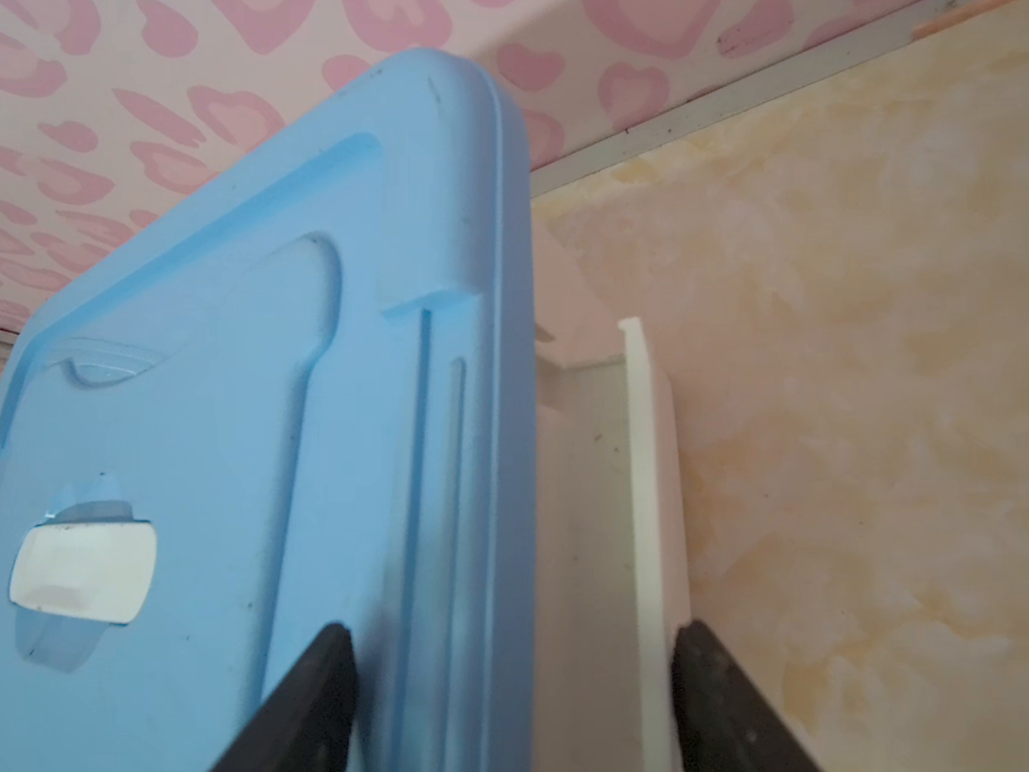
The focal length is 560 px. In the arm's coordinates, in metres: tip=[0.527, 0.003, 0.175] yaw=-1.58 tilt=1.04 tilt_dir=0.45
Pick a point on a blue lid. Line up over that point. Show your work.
Blue lid: at (268, 389)
Where the gripper would land: (502, 655)
Error right in the image ~ -0.060 m
Error up in the image ~ 0.052 m
Image right, in the arm's axes = (cos(yaw), sin(yaw)) = (cos(-1.58), sin(-1.58)) = (-0.009, -1.000)
Image up, in the arm's axes = (-sin(yaw), cos(yaw)) = (1.000, -0.009)
Move = error right * image right + error up * image up = -0.060 * (-0.009, -1.000) + 0.052 * (1.000, -0.009) = (0.053, 0.060) m
Goal = tip + move = (0.527, 0.003) + (0.053, 0.060) = (0.580, 0.063) m
Length of the move = sqrt(0.053**2 + 0.060**2) = 0.080 m
Already lined up (within 0.02 m)? 0.080 >= 0.02, so no
